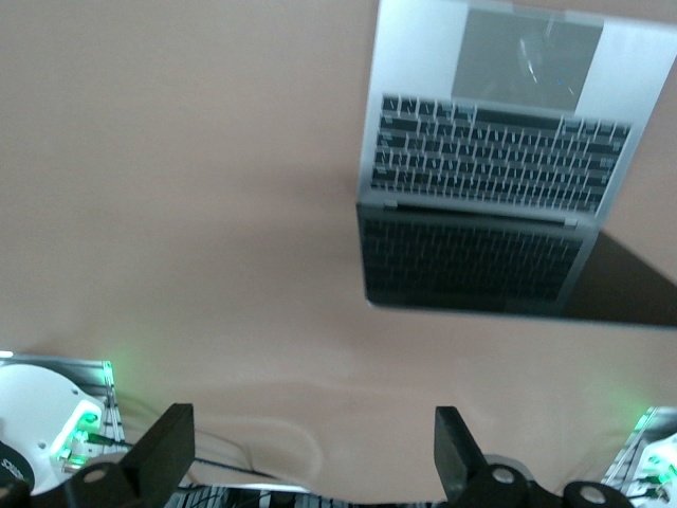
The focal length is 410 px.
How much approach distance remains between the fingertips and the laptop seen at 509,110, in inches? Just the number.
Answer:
11.2
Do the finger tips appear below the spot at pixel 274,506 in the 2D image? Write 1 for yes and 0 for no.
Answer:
0
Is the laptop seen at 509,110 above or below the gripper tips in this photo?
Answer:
above
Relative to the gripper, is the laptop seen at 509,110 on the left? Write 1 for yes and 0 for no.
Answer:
0
